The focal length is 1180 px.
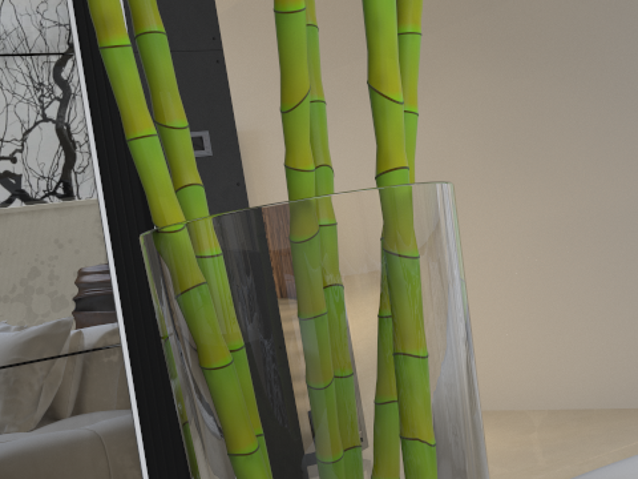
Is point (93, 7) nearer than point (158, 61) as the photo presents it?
Yes

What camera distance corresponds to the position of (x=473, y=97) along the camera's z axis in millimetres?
6448

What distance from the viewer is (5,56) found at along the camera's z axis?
3044 mm

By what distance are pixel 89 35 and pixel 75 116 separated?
0.24 metres

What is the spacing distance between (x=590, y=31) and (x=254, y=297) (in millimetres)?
5332

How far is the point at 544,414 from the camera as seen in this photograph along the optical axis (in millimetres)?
6126

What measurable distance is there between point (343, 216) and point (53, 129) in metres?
2.54

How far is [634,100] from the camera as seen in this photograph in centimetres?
554

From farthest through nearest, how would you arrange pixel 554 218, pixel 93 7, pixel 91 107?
1. pixel 554 218
2. pixel 91 107
3. pixel 93 7

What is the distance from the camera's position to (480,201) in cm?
650

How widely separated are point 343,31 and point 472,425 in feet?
22.2

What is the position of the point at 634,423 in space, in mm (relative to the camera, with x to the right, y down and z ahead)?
(1442, 841, 5331)

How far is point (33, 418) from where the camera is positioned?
297 centimetres

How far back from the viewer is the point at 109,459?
3068 millimetres

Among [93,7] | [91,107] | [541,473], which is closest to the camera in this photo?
[93,7]

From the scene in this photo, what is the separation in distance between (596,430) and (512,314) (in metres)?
1.18

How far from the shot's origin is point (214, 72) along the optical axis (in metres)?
3.38

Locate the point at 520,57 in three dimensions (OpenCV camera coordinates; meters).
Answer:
(1.06, -0.95, 6.12)

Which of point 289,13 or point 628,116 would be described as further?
point 628,116

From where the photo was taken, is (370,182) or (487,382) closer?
(487,382)

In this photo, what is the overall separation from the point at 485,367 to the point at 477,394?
6001mm

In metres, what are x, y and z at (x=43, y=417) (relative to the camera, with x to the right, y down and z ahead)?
(-0.68, 0.44, 2.99)

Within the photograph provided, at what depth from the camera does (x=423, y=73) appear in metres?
6.77
